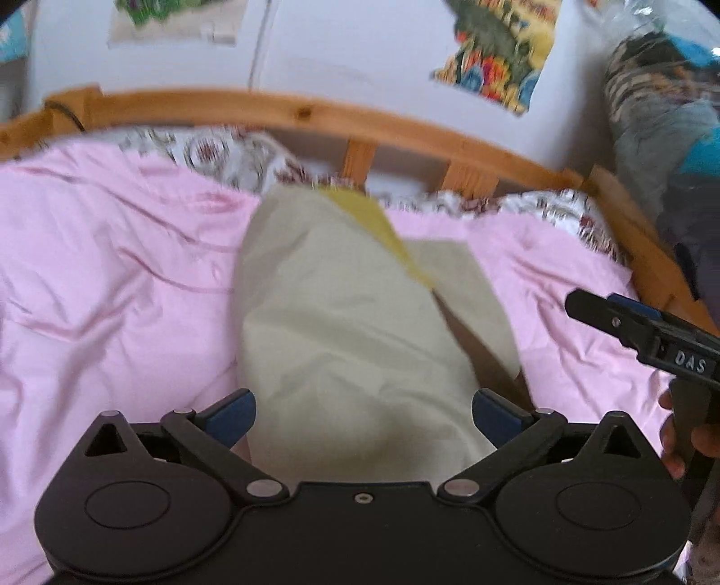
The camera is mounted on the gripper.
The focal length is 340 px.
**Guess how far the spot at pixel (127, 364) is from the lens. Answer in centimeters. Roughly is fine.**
Depth: 24cm.

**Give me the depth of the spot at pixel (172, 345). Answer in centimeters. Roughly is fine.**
28cm.

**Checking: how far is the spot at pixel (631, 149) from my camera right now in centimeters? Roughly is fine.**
About 43cm.

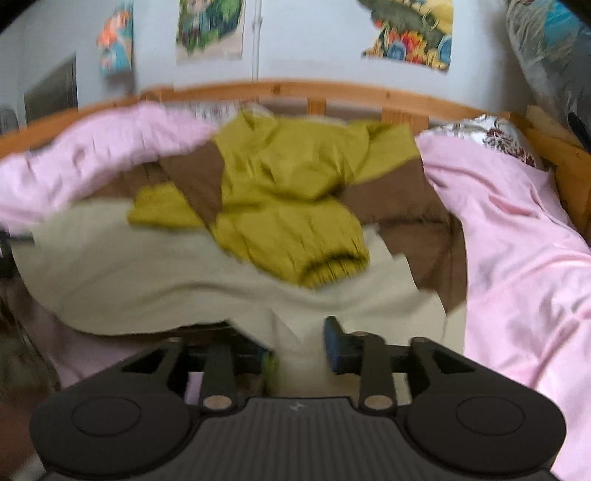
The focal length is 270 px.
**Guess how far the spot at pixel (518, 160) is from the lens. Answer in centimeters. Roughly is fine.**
Depth: 35cm.

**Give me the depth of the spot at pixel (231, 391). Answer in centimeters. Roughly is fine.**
6cm.

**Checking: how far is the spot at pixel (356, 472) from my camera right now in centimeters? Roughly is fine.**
About 4cm.

